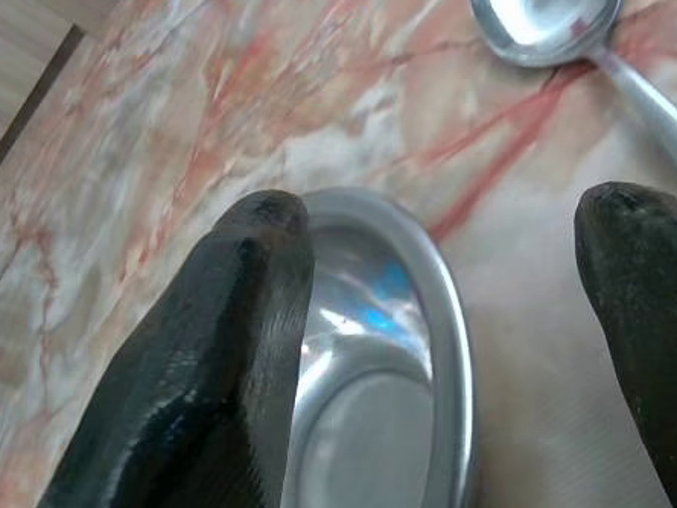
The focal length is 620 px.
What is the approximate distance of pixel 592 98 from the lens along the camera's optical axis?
14.8cm

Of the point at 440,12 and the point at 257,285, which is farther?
the point at 440,12

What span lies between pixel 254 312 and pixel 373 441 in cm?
9.8

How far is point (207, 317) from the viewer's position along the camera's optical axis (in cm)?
6.4

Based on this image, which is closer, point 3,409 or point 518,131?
point 518,131

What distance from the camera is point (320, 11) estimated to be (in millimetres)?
308

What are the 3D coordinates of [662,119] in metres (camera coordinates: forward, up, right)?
(0.125, 0.028, 0.068)

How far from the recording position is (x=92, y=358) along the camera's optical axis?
1.120 ft

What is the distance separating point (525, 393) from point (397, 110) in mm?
123

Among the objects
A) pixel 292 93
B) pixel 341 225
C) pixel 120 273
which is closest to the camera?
pixel 341 225

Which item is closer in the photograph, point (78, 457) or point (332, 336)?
point (78, 457)

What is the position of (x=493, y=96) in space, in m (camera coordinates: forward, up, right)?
(0.179, 0.046, 0.046)

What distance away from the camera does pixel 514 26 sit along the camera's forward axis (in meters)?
0.164

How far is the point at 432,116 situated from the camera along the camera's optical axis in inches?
7.82

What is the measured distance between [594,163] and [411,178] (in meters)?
0.064

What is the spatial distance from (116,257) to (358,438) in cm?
26.9

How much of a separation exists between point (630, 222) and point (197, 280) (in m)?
0.058

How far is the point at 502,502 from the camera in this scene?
116mm

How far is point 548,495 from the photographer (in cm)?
10.9

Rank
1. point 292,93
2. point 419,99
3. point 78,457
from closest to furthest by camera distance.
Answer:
1. point 78,457
2. point 419,99
3. point 292,93

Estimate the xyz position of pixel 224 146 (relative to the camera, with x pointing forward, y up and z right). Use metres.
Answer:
(0.327, 0.055, -0.059)

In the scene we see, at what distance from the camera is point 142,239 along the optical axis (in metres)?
0.364

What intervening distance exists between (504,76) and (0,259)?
623 mm
